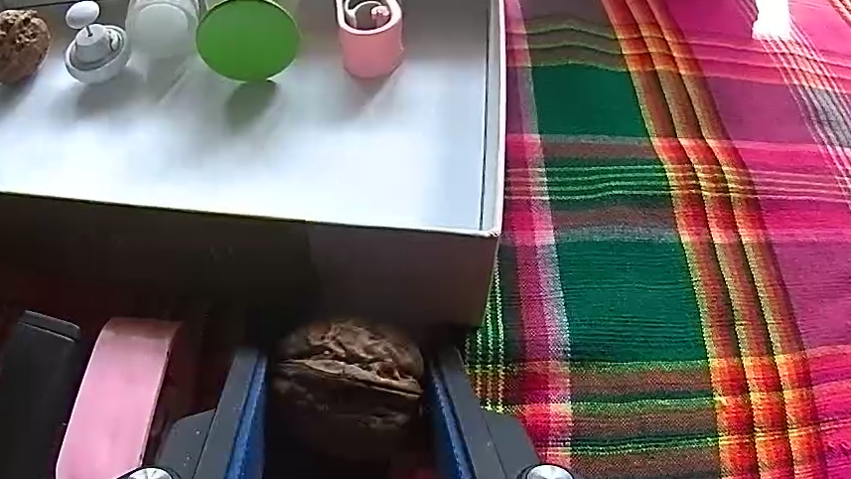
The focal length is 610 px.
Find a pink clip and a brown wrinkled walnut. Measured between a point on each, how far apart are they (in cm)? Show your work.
Pink clip: at (369, 19), depth ~ 20.5 cm
Brown wrinkled walnut: at (347, 382), depth ~ 10.6 cm
Difference across the image ~ 9.7 cm
Depth difference = 20.5 - 10.6 = 9.9 cm
Distance = sqrt(difference across the image**2 + depth difference**2) = sqrt(9.7**2 + 9.9**2) = 13.9 cm
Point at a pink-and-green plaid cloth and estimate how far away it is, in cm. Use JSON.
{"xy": [782, 283], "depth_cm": 13.3}
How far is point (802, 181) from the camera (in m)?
0.154
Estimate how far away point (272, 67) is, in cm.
19.9
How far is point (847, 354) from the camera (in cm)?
11.7
